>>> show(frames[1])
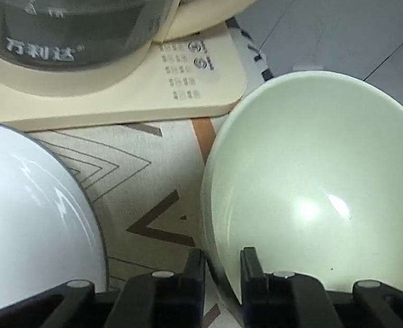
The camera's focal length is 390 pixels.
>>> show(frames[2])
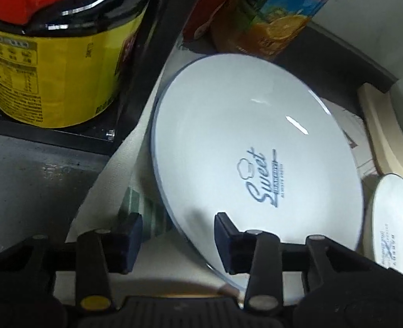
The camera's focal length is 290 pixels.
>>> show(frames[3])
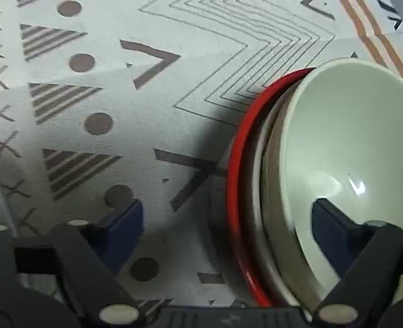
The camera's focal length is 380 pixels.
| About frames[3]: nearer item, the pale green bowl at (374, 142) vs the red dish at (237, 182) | The red dish |
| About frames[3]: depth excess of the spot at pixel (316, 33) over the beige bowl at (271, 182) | 18cm |
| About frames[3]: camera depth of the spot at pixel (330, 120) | 20cm |
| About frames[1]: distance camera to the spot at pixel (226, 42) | 31cm |
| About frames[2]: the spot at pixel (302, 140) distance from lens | 27cm |
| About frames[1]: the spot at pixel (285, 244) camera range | 22cm |
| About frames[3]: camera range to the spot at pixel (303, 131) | 20cm |
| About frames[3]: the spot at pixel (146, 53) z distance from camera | 25cm |
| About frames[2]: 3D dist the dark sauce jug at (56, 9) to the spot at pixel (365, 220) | 31cm |
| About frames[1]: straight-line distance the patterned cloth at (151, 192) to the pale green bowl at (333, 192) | 12cm |
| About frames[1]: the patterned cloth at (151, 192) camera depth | 26cm |
